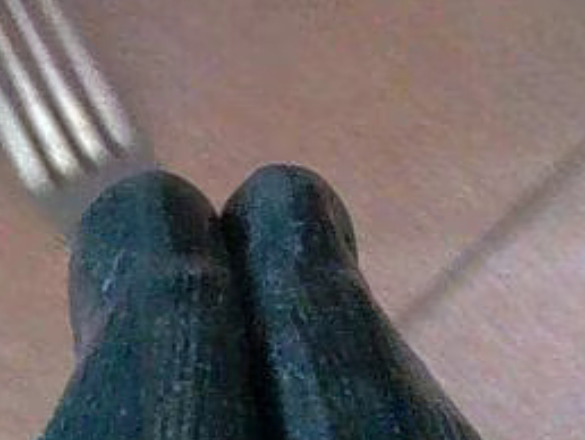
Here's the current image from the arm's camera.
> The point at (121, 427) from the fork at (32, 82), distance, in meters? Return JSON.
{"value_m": 0.138}
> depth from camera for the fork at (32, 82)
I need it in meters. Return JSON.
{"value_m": 0.185}
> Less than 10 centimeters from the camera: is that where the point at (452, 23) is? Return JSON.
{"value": false}
